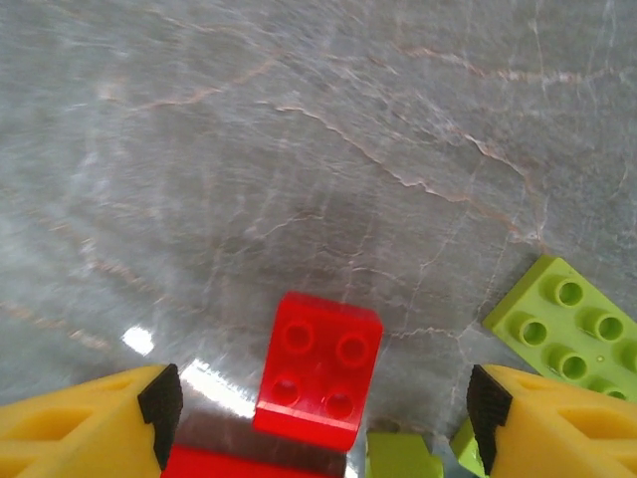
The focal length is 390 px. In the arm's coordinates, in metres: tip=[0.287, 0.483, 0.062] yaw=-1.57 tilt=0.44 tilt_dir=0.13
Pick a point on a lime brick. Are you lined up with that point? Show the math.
Lime brick: pixel (562, 321)
Where the gripper would land: (327, 357)
Offset right in the image: about 0.073 m
Offset up in the image: about 0.008 m
Image right, in the arm's axes = (cos(yaw), sin(yaw)) = (cos(-1.57), sin(-1.57)) = (0.001, -1.000)
Image up, in the arm's axes = (-sin(yaw), cos(yaw)) = (1.000, 0.001)
Move = offset right * image right + offset up * image up = 0.073 * (0.001, -1.000) + 0.008 * (1.000, 0.001) = (0.008, -0.073) m
Target = tip + move = (0.287, 0.483) + (0.008, -0.073) = (0.295, 0.410) m
Distance to move = sqrt(0.008^2 + (-0.073)^2) = 0.073 m
Lined up (within 0.02 m)? 0.073 >= 0.02, so no
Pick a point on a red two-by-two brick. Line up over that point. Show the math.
Red two-by-two brick: pixel (320, 370)
Where the gripper would land: (327, 357)
Offset right in the image: about -0.002 m
Offset up in the image: about -0.004 m
Image right, in the arm's axes = (cos(yaw), sin(yaw)) = (cos(-1.57), sin(-1.57)) = (0.001, -1.000)
Image up, in the arm's axes = (-sin(yaw), cos(yaw)) = (1.000, 0.001)
Move = offset right * image right + offset up * image up = -0.002 * (0.001, -1.000) + (-0.004) * (1.000, 0.001) = (-0.004, 0.002) m
Target = tip + move = (0.287, 0.483) + (-0.004, 0.002) = (0.283, 0.485) m
Distance to move = sqrt((-0.004)^2 + 0.002^2) = 0.004 m
Lined up already (within 0.02 m)? 0.004 < 0.02, so yes
